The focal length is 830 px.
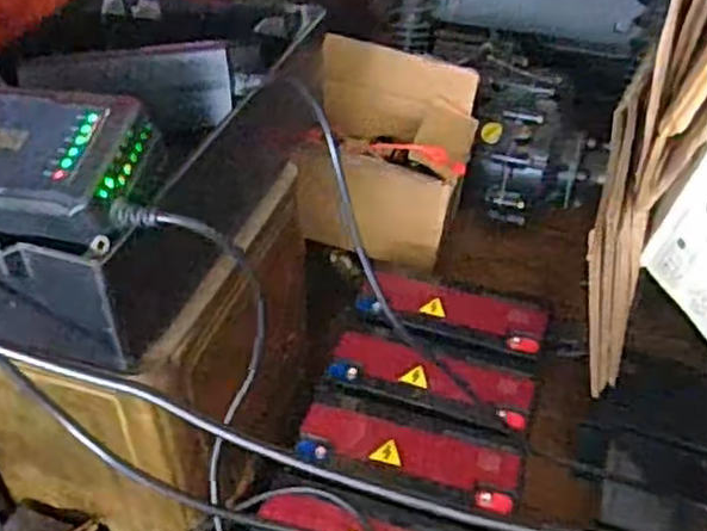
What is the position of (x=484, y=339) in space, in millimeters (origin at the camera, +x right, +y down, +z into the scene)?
(113, 64, 718)

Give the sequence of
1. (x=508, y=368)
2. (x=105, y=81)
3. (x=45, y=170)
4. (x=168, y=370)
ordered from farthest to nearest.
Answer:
(x=508, y=368) → (x=105, y=81) → (x=168, y=370) → (x=45, y=170)

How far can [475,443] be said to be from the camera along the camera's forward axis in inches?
25.59

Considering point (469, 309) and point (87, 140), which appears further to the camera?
point (469, 309)

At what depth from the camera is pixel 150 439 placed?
53.4 centimetres

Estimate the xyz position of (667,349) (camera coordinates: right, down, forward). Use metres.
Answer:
(0.284, 0.075, 0.752)

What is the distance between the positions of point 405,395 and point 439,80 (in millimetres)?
324

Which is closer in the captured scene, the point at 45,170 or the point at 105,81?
the point at 45,170

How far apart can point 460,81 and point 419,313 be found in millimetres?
237

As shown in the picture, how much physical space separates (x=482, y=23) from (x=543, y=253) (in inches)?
10.52

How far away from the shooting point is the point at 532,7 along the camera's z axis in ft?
2.928

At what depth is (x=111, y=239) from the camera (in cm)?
43.6

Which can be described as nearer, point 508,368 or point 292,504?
point 292,504

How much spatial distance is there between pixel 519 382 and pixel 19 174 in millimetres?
419

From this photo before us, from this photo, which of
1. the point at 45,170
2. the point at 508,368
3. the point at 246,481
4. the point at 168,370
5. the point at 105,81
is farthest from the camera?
the point at 508,368

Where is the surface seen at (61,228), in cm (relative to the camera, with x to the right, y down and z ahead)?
(-14.9, -1.9, 42.0)

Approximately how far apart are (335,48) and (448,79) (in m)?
0.123

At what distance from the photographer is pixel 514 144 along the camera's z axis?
0.862m

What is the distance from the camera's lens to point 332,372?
70.3 cm

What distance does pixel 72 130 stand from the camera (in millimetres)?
442

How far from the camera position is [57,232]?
422mm

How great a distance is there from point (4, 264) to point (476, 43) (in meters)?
0.642

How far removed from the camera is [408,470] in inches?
25.28
